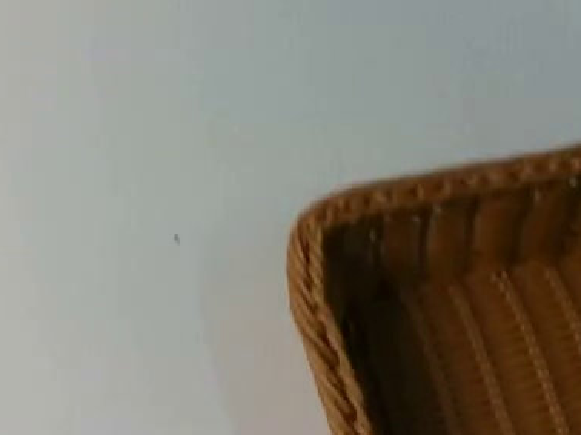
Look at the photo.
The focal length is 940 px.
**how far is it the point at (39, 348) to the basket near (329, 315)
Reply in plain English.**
The segment joining the point at (39, 348) and the basket near (329, 315) has a length of 5 inches.

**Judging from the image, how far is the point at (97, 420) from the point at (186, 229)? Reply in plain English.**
The actual distance between the point at (97, 420) and the point at (186, 229) is close to 4 inches.

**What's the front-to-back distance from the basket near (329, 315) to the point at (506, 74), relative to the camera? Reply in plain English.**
The extra depth of the point at (506, 74) over the basket near (329, 315) is 5 inches.

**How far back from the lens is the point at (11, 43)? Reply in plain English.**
The distance between the camera and the point at (11, 43) comes out to 19 inches.

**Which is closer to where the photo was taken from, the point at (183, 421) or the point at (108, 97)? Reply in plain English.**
Of the point at (108, 97) and the point at (183, 421), the one nearer the lens is the point at (183, 421).

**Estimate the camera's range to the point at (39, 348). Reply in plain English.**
The point at (39, 348) has a depth from the camera of 16 inches.

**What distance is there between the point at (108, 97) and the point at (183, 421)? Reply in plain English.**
A straight line from the point at (108, 97) to the point at (183, 421) would be 7 inches long.

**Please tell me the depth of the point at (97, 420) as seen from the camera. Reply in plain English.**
The point at (97, 420) lies at roughly 16 inches from the camera.

